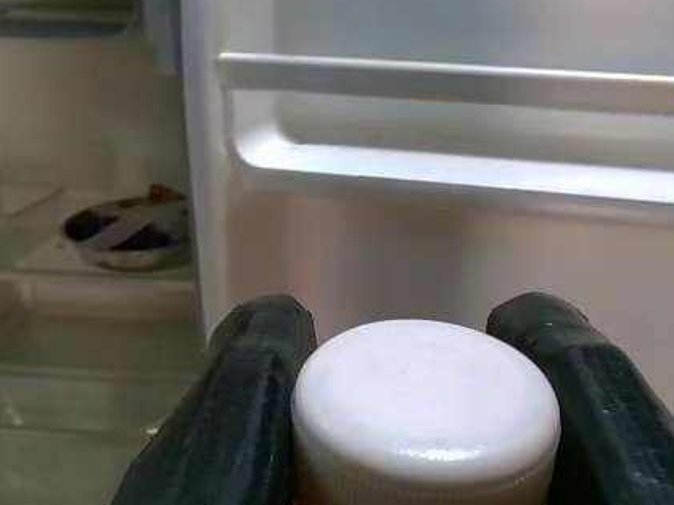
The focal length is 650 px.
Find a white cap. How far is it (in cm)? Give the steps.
Position in the image: (428, 422)
Edges: (296, 467), (550, 467)
Apparent span = 550 - 296 = 254 px
Physical span ≈ 2.5 cm
Depth = focal length * physical span / apparent span = 650 * 2.5 / 254 = 6.4 cm
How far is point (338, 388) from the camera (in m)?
0.068
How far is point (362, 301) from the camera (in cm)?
34.6
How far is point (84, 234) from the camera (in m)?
0.607
